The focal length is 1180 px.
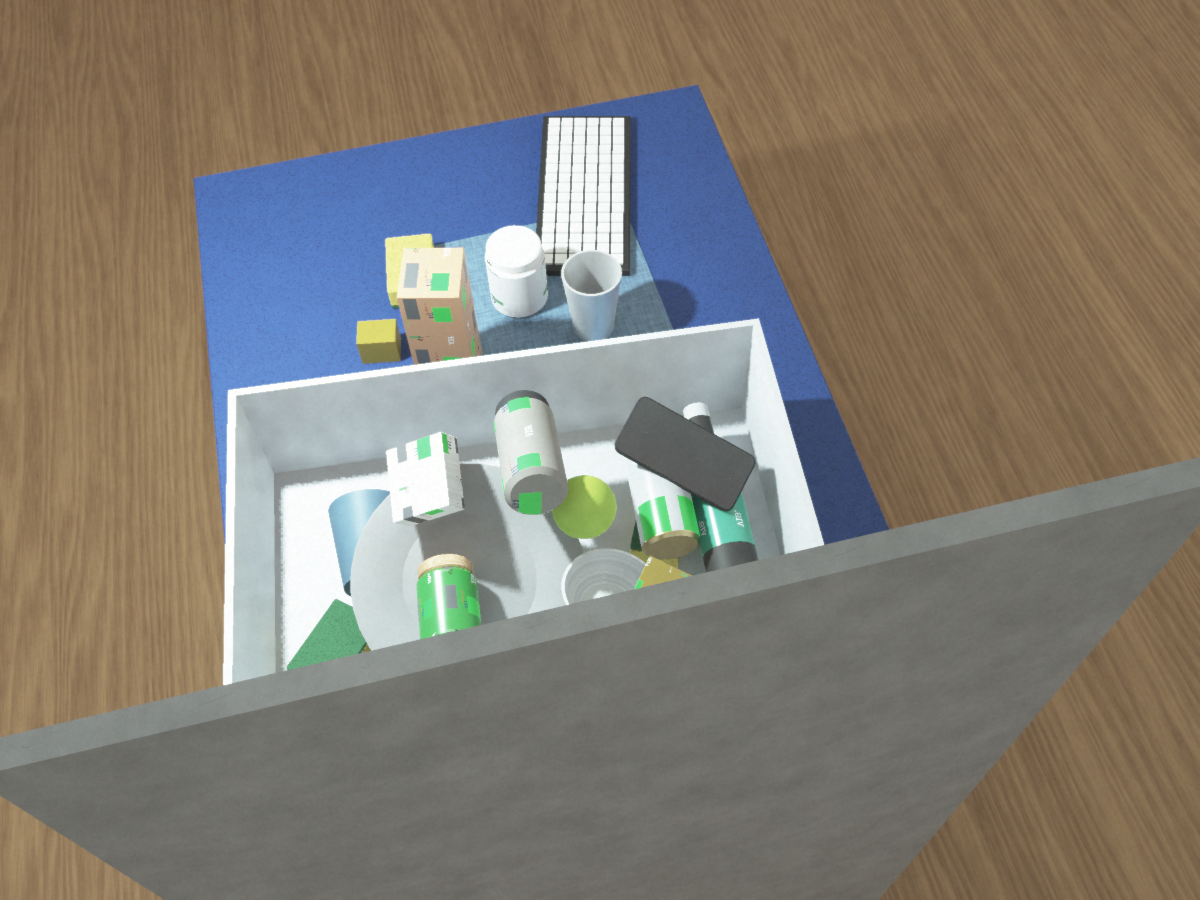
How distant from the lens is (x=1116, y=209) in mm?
2644

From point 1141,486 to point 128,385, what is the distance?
2.146 meters

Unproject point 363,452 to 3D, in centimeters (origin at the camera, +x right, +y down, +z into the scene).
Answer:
(-28.8, 0.3, 143.6)

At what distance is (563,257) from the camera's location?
5.252 feet

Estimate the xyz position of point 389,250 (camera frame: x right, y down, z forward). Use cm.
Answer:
(-28.3, -26.8, 158.8)

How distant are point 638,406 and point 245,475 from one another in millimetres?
439

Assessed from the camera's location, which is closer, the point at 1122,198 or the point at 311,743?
the point at 311,743

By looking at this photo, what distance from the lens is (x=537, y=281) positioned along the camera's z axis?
1519mm

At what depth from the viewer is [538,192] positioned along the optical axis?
167.3 cm

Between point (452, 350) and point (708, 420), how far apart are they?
0.316 meters

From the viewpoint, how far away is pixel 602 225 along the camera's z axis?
1630 mm

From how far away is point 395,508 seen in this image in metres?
1.261

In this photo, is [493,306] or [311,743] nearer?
[311,743]

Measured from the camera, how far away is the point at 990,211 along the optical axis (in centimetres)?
264.9

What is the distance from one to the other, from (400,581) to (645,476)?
293 millimetres

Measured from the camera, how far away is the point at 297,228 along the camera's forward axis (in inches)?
65.50

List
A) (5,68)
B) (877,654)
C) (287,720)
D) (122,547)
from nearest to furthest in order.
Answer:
(287,720)
(877,654)
(122,547)
(5,68)
